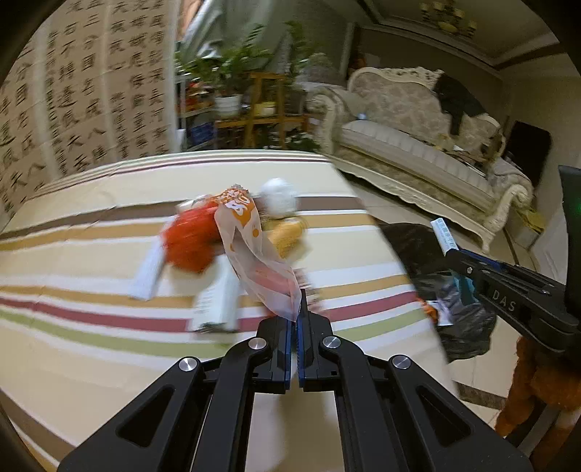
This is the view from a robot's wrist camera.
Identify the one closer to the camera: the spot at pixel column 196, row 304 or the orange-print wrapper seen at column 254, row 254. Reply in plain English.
Between the spot at pixel column 196, row 304 and the orange-print wrapper seen at column 254, row 254, the one more in the foreground is the orange-print wrapper seen at column 254, row 254.
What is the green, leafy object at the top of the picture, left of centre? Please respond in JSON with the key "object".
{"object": "potted plant"}
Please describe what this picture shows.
A black gripper holds a white and orange wrapper above a striped table with several small items on it, while a hand holds a black device at the right and a patterned sofa and plants appear in the background.
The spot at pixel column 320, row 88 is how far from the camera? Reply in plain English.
From where the picture was taken, the spot at pixel column 320, row 88 is about 134.2 cm away.
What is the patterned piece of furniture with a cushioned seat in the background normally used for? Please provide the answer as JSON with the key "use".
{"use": "sitting"}
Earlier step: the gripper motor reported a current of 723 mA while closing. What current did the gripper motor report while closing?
The gripper motor reported a current of 723 mA.
